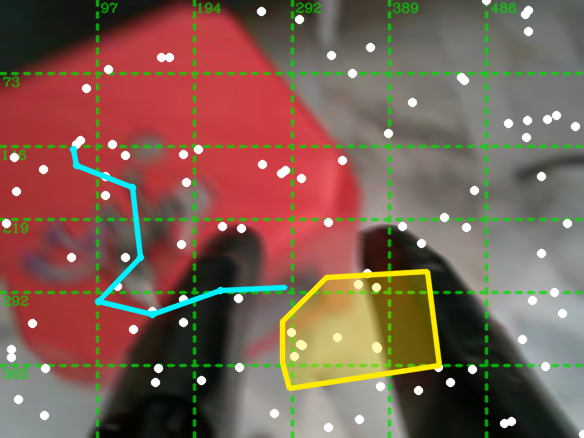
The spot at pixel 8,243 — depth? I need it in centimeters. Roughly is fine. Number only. 25
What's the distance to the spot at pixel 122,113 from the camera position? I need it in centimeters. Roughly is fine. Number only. 29
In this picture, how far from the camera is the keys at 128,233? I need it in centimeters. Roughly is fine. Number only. 24
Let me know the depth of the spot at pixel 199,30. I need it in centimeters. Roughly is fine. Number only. 33
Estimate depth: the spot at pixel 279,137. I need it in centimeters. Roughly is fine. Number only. 28
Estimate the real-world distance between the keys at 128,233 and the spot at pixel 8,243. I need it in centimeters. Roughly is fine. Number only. 9
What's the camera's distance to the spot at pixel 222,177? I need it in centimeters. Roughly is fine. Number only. 27
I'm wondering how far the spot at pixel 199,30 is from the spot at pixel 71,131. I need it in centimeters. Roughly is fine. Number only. 14
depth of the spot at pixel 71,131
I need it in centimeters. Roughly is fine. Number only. 29
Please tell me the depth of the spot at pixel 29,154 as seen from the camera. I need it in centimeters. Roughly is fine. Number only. 28
